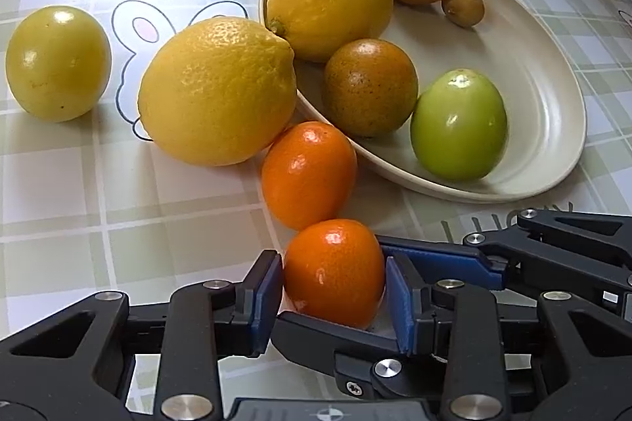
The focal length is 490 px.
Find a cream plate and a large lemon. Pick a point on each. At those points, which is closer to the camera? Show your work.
Cream plate: at (539, 71), depth ≈ 29.2 cm
Large lemon: at (217, 91), depth ≈ 16.0 cm
Compare the depths: 16.0 < 29.2
Closer: large lemon
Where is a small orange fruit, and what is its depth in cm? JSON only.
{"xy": [335, 272], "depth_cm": 14.6}
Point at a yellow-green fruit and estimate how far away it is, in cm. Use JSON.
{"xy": [57, 63], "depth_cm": 16.2}
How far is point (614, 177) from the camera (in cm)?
27.8
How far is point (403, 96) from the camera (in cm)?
20.6
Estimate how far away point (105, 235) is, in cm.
16.9
